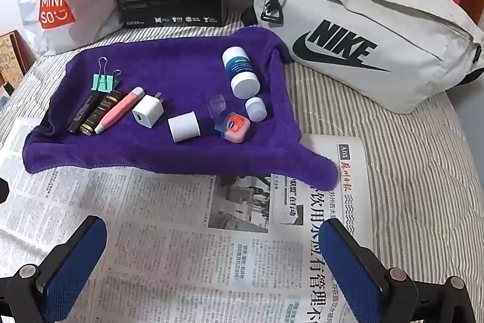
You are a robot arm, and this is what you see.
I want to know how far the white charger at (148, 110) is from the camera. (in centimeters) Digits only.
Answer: 29.2
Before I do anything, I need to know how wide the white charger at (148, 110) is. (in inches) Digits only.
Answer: 1.6
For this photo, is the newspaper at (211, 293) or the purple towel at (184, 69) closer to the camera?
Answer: newspaper
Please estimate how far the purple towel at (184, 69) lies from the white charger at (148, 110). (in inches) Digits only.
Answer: 4.4
